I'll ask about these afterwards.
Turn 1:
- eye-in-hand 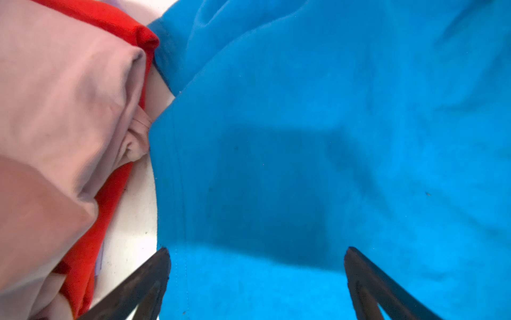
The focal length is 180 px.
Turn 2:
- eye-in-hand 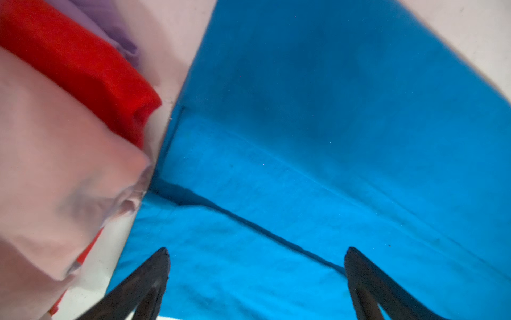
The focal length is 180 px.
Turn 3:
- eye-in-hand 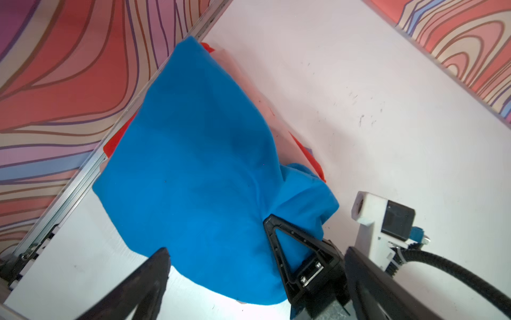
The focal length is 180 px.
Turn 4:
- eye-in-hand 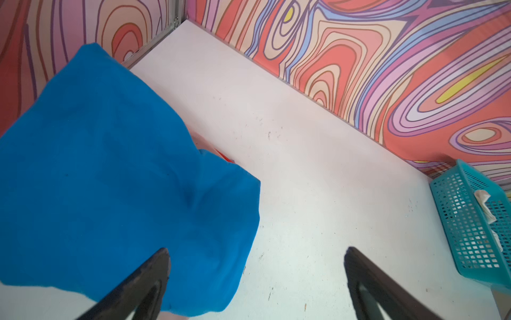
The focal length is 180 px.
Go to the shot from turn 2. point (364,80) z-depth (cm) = 9.9
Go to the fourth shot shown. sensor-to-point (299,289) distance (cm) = 30.8
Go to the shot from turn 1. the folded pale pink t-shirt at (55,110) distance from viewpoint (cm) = 9.2
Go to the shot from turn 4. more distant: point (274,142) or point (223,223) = point (274,142)
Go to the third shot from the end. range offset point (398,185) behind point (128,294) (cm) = 5.6
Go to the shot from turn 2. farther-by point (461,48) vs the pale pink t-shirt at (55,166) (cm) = 3.1
